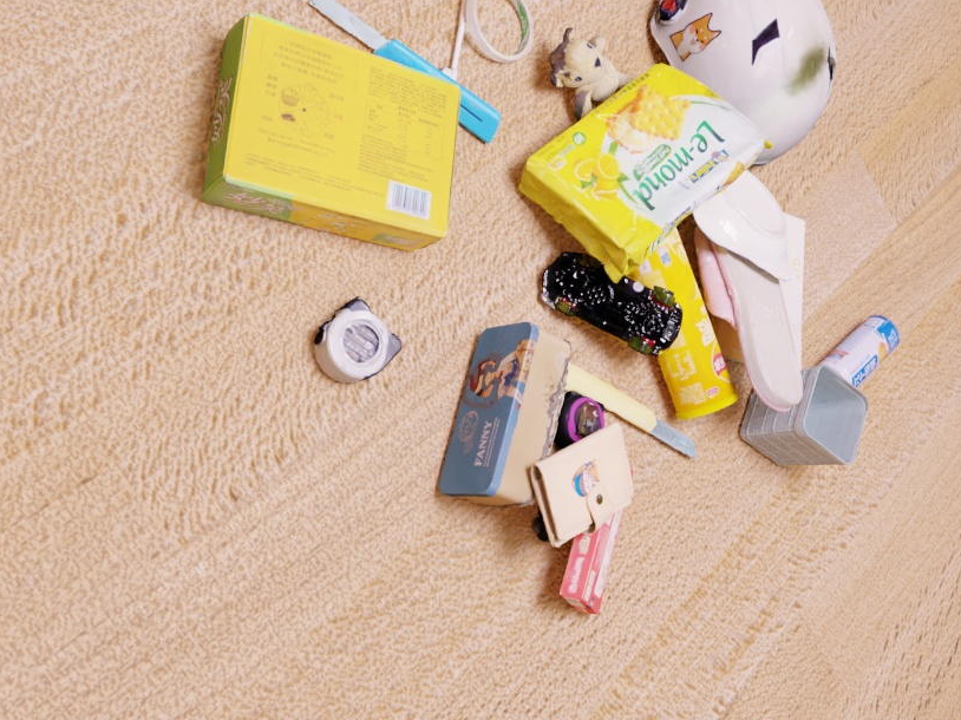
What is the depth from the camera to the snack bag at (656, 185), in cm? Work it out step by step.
Edges: (566, 230), (712, 92)
True span parallel to the image plane ≈ 21.1 cm
Span in pixels = √((712 - 566)² + (230 - 92)²) = 201 px
Focal length ≈ 1080 px
Depth = focal length × true span / span in pixels = 1080 × 21.1 / 201 = 113.4 cm
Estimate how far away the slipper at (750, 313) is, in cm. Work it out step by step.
Edges: (786, 215), (786, 410)
True span parallel to the image plane ≈ 21.9 cm
Span in pixels = 410 - 215 = 195 px
Depth = focal length × true span / span in pixels = 1080 × 21.9 / 195 = 121.3 cm
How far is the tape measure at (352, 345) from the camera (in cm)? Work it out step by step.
Edges: (323, 372), (381, 319)
True span parallel to the image plane ≈ 7.0 cm
Span in pixels = √((381 - 323)² + (372 - 319)²) = 79 px
Depth = focal length × true span / span in pixels = 1080 × 7.0 / 79 = 95.7 cm
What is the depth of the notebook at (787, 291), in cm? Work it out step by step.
Edges: (804, 220), (798, 367)
True span parallel to the image plane ≈ 17.8 cm
Span in pixels = √((804 - 798)² + (367 - 220)²) = 147 px
Depth = focal length × true span / span in pixels = 1080 × 17.8 / 147 = 130.8 cm
